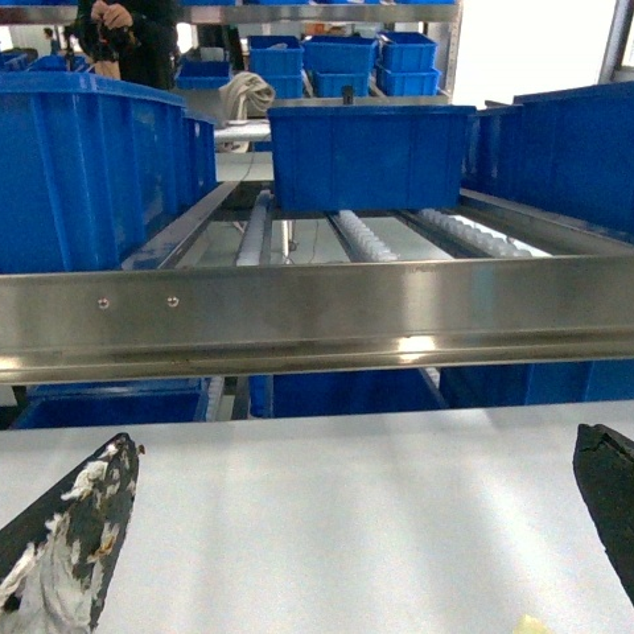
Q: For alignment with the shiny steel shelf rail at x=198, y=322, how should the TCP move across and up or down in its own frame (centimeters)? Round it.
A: It's 10cm left and 15cm down.
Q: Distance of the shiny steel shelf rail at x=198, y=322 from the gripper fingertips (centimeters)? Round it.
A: 37cm away.
